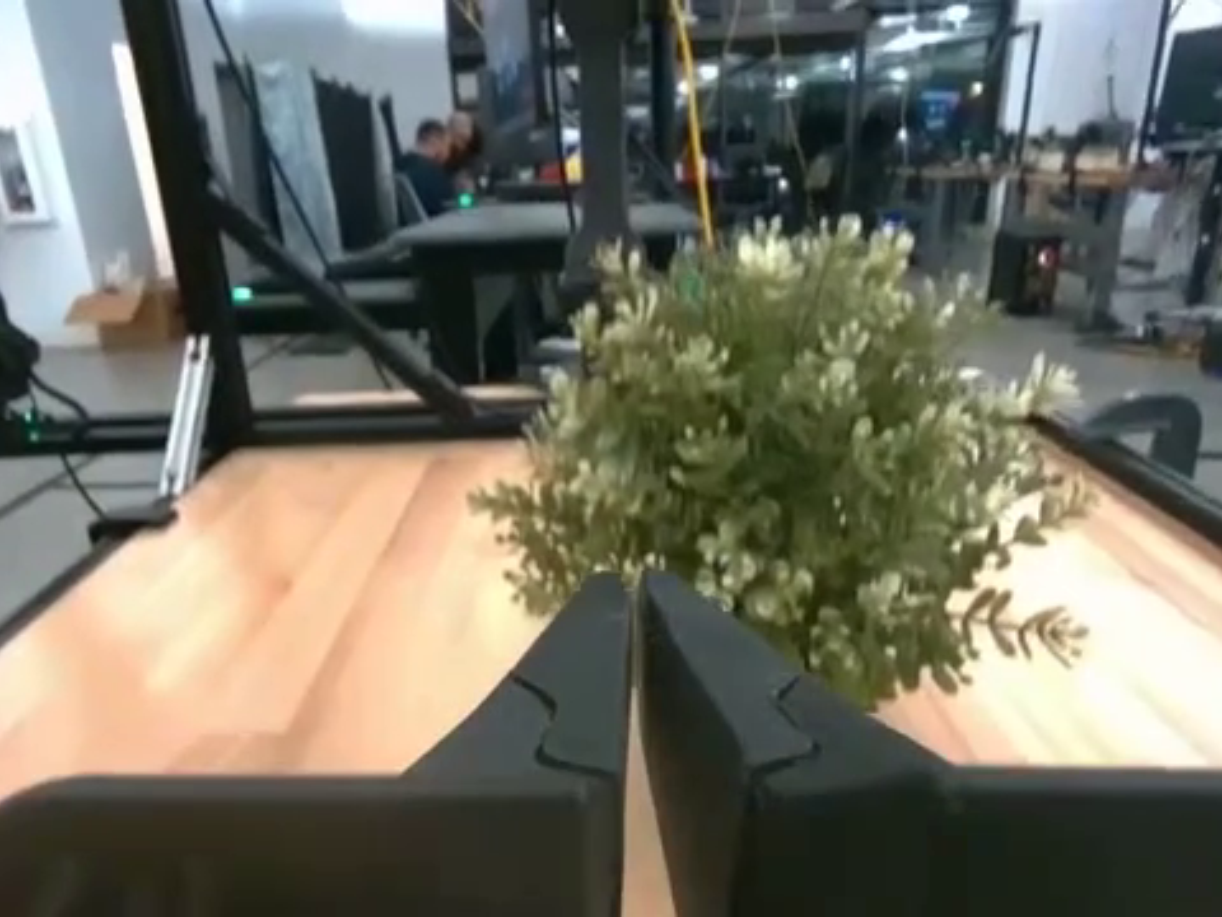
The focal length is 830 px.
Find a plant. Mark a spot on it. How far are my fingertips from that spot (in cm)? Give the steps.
Where the fingertips would meet: at (632, 604), depth ≈ 10.9 cm
Plant: at (782, 459), depth ≈ 23.6 cm
Forward = object depth - fingertip depth = 23.6 - 10.9 = 12.7 cm
Right of the fingertips ≈ 5.5 cm
Down from the fingertips ≈ -2.0 cm
Straight-line distance = √(forward² + right² + down²) = √(12.7² + 5.5² + (-2.0)²) = 14.0 cm
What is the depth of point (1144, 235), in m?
4.66
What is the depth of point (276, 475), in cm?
71.6
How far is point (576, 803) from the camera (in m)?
0.03
